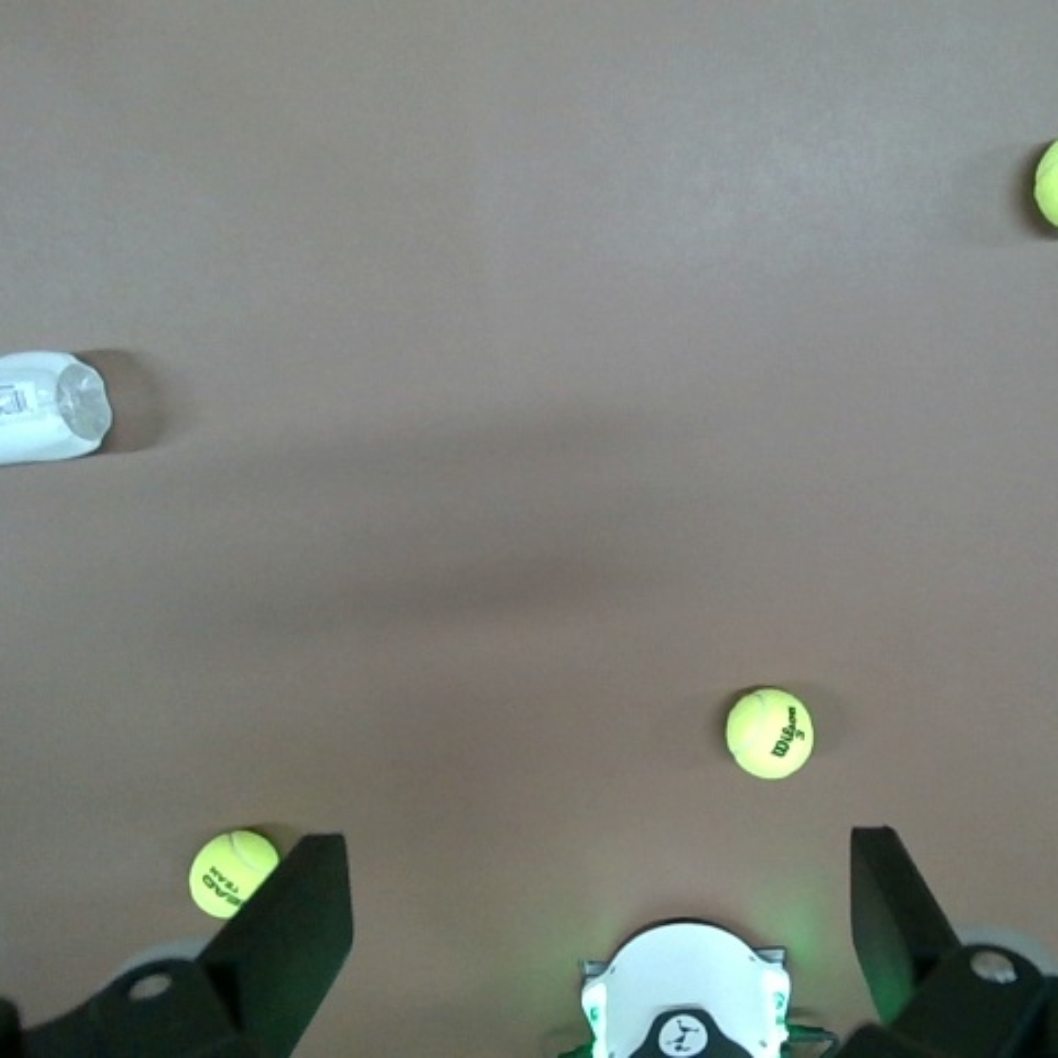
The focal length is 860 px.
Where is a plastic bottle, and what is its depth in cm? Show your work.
Pixel: (25, 411)
Edge pixels: (22, 353), (32, 462)
Size in the image = √((32 - 22)² + (462 - 353)²) = 109 px
Actual size ≈ 7.4 cm
Distance = focal length × actual size / size in the image = 860 × 7.4 / 109 = 58.4 cm
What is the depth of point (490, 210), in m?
0.590
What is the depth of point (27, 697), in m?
0.699
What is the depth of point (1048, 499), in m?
0.652
